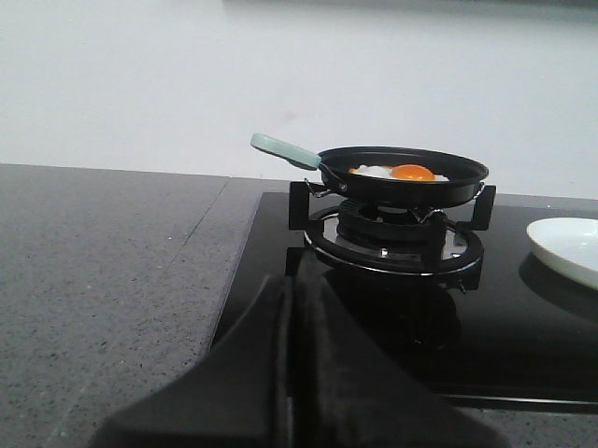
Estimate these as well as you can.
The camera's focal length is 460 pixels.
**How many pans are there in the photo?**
One pan

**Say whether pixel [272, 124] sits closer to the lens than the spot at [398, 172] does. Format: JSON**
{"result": false}

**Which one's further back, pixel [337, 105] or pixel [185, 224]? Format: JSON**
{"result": "pixel [337, 105]"}

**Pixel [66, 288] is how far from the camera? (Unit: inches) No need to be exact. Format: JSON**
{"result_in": 14}

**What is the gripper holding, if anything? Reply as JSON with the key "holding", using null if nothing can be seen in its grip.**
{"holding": null}

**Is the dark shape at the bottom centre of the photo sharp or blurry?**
Blurry

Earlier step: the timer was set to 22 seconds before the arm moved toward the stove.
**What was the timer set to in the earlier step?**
The timer was set to 22 seconds.

